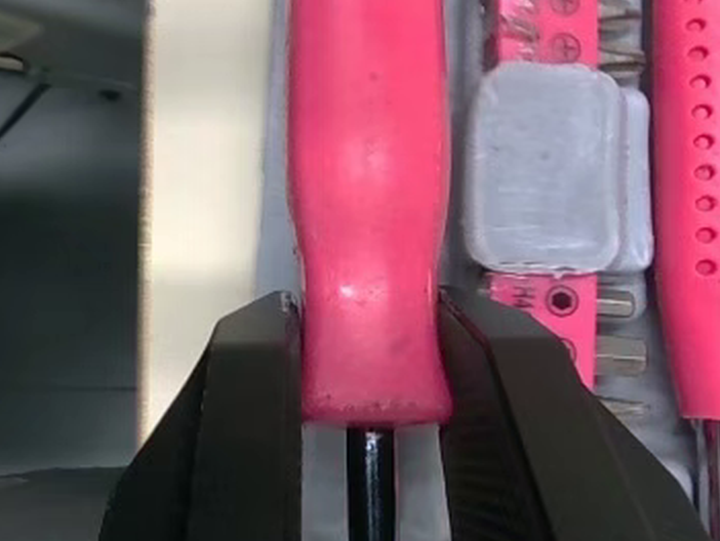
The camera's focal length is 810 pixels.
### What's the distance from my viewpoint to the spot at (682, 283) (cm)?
12.0 cm

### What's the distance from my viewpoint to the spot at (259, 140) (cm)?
14.0 cm

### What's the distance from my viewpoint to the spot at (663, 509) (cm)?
6.5 cm

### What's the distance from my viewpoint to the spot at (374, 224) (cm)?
9.2 cm

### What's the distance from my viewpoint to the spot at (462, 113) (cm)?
13.0 cm

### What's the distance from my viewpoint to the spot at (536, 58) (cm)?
12.2 cm

